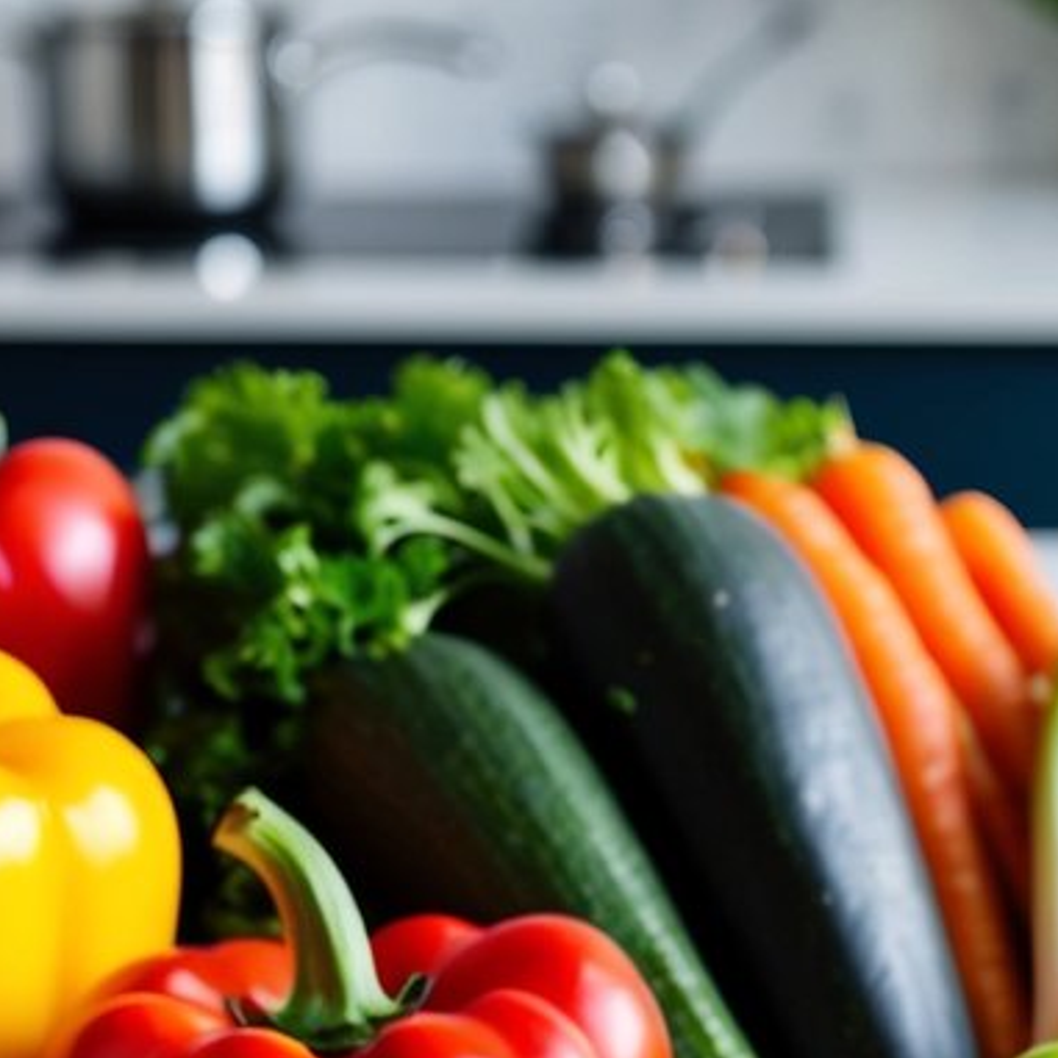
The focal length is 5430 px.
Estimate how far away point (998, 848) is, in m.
1.044
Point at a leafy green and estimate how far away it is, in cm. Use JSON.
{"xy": [395, 523], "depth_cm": 101.8}
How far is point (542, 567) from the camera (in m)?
1.031
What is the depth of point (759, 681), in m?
0.974
